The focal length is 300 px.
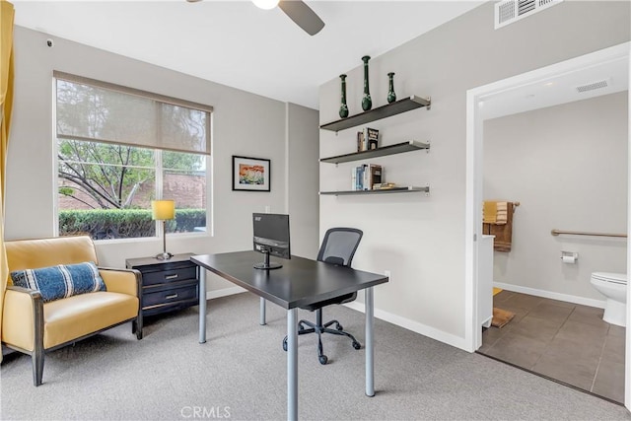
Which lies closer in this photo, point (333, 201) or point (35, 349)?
point (35, 349)

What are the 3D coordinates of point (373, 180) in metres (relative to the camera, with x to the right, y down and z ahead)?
(0.59, -0.30, 3.04)

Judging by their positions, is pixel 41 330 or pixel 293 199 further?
pixel 293 199

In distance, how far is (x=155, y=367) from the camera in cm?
217

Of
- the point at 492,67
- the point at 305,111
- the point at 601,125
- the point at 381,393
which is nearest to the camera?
the point at 381,393

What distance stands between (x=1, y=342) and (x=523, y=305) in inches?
195

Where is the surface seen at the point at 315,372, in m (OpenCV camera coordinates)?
(0.00, 1.15, 2.12)

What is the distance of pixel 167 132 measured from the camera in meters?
3.49

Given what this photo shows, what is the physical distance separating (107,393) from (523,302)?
4.23m

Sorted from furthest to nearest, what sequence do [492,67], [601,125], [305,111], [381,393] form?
[305,111], [601,125], [492,67], [381,393]

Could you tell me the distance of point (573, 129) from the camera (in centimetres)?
361

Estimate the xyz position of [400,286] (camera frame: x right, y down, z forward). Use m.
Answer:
(0.86, 0.76, 2.98)

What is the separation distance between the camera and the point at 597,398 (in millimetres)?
1822

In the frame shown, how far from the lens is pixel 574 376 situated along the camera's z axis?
2.06 m

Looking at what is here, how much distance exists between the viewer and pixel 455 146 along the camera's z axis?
8.25 feet

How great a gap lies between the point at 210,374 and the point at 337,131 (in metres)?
2.79

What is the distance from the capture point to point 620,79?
2912 millimetres

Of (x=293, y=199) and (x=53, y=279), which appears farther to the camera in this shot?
(x=293, y=199)

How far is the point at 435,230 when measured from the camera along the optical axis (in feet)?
8.77

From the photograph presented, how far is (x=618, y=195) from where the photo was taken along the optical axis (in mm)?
3314

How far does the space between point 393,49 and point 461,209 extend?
1740 millimetres

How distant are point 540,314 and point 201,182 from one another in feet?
13.9

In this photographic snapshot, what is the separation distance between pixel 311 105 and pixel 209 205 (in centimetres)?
223
